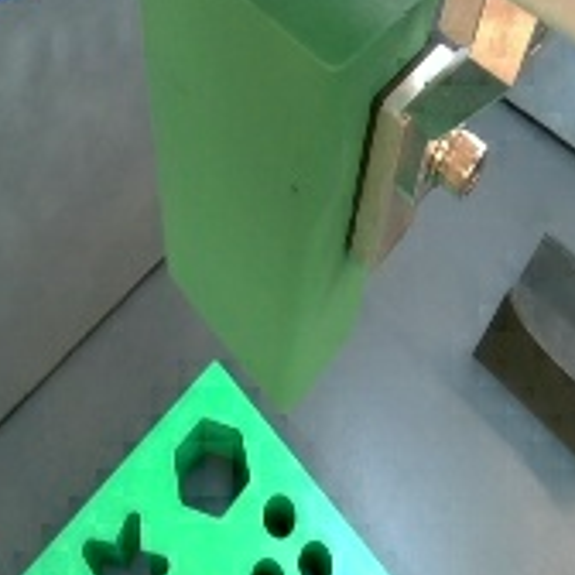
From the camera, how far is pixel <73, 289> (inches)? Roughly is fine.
17 in
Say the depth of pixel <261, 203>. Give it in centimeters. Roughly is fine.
13 cm
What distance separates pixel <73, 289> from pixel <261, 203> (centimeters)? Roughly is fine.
36 cm
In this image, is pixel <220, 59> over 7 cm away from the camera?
yes
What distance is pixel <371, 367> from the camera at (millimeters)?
460 mm
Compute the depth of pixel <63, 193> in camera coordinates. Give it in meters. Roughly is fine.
0.43 m
